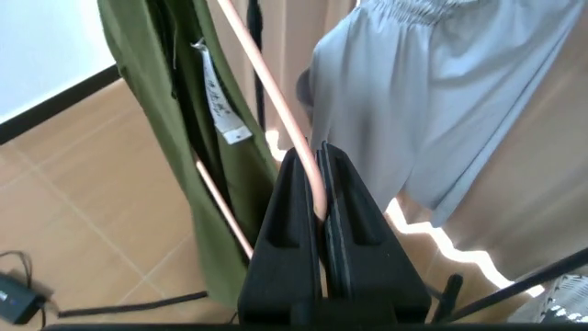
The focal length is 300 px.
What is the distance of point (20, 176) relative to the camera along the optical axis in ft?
4.229

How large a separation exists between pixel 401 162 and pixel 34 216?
1.420 meters

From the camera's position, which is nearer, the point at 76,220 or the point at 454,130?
the point at 454,130

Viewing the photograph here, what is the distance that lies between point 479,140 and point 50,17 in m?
1.795

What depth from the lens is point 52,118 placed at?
4.849 ft

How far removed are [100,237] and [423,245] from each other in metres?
1.240

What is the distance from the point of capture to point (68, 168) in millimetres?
1314

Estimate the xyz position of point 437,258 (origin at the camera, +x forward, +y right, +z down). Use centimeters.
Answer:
(110.1, 53.7, 34.4)

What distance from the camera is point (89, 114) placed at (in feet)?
4.869

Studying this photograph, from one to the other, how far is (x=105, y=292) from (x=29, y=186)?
0.640 m

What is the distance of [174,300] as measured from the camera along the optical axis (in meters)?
1.014

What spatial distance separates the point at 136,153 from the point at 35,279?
0.592m

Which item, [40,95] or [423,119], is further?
[40,95]

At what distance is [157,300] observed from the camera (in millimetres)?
1015

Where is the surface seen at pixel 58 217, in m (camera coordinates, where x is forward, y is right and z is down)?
(1.187, -0.949, 0.208)

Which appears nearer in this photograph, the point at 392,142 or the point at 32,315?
the point at 392,142

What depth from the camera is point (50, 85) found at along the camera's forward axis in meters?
1.480

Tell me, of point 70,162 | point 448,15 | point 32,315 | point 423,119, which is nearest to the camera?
point 448,15

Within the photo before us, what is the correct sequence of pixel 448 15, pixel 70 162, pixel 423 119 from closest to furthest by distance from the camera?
1. pixel 448 15
2. pixel 423 119
3. pixel 70 162

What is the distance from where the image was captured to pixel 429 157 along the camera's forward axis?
0.565 metres

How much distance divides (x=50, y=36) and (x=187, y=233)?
1177mm

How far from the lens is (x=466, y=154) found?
21.91 inches

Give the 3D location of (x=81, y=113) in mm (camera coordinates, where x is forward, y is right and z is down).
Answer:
(1489, -1073, -266)
